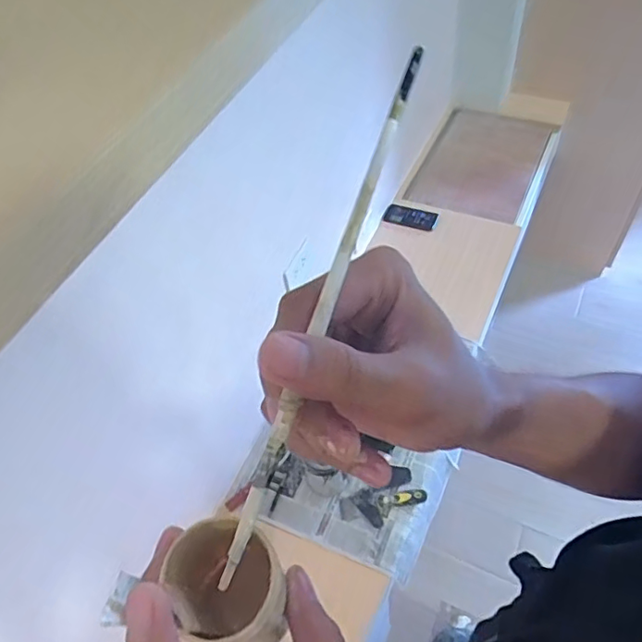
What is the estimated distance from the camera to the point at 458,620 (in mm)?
1282

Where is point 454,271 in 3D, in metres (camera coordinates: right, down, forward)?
(0.489, -0.181, 2.030)

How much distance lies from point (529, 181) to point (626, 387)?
161.4 cm

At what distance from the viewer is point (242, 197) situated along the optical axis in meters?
1.282

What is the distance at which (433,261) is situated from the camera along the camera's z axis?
202.2 centimetres

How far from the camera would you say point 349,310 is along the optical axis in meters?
0.204

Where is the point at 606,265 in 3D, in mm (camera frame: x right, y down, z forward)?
(1221, -236, 2376)

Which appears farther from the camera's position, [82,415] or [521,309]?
[521,309]

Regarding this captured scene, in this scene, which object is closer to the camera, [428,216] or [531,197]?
[428,216]

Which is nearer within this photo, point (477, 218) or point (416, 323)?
point (416, 323)

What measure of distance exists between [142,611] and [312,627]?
0.292 feet

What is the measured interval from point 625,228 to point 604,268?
188 millimetres

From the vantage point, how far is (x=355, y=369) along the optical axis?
178 mm

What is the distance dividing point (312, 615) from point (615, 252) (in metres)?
2.506

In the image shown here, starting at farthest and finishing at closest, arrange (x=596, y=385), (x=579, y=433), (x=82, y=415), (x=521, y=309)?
1. (x=521, y=309)
2. (x=82, y=415)
3. (x=596, y=385)
4. (x=579, y=433)

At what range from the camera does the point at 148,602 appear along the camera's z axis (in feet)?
0.470

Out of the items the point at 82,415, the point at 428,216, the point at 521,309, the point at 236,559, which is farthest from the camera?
the point at 521,309

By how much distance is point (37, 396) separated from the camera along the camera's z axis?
3.049ft

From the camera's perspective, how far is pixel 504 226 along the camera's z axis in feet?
5.542

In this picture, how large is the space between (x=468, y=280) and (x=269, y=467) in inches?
77.50

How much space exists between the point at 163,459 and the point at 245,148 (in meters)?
0.757

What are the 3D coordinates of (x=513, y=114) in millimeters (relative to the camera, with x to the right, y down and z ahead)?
(682, -731, 1964)

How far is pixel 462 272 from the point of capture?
6.652 feet
